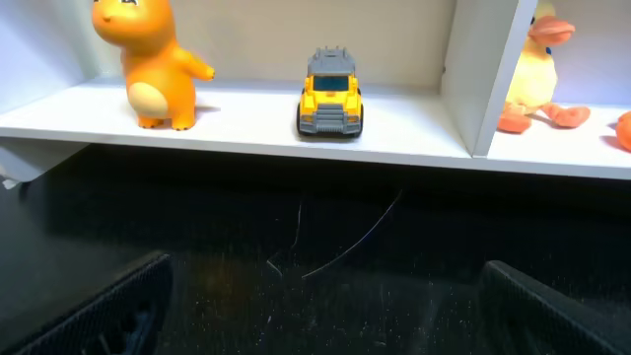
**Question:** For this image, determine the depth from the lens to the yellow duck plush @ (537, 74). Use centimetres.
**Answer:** Depth: 31.7 cm.

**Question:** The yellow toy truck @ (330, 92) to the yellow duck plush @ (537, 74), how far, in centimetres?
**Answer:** Roughly 21.3 cm.

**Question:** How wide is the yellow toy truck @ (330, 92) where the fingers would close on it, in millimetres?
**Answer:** I'd say 52 mm.

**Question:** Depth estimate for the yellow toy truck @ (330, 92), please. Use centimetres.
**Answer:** It's about 28.6 cm away.

